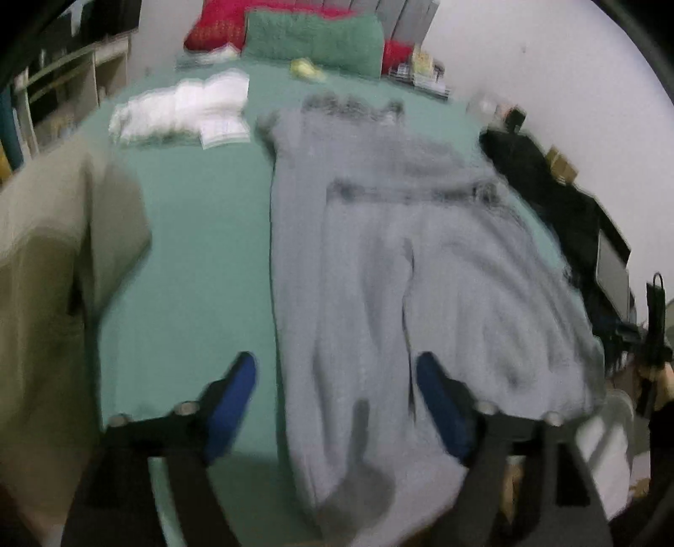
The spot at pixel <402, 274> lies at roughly 11 inches from the camera.
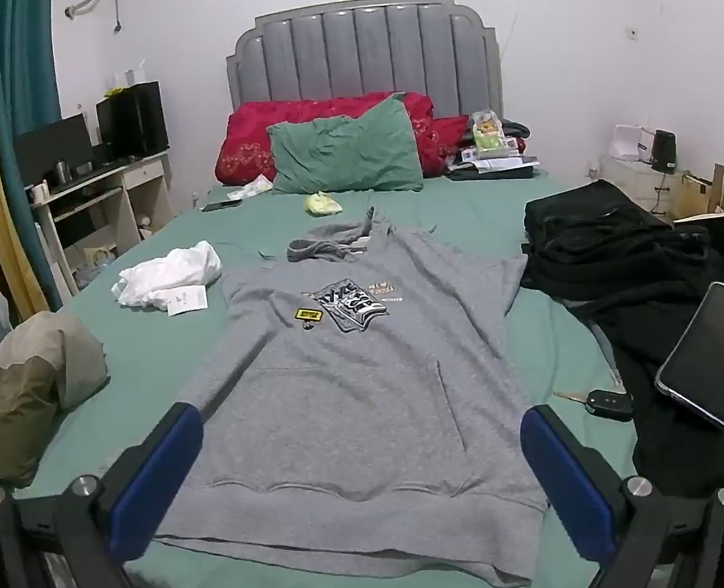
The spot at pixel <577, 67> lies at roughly 66 inches from the camera.
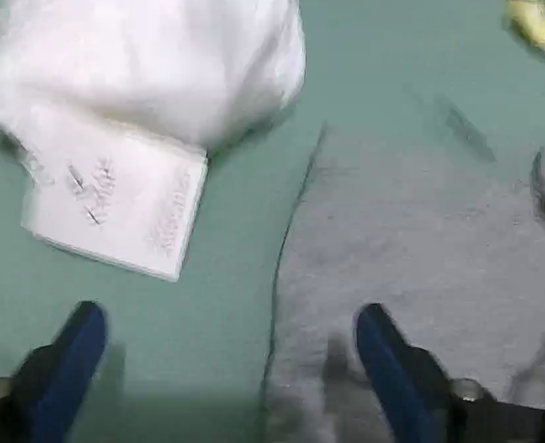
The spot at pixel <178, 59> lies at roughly 4 inches from the camera.
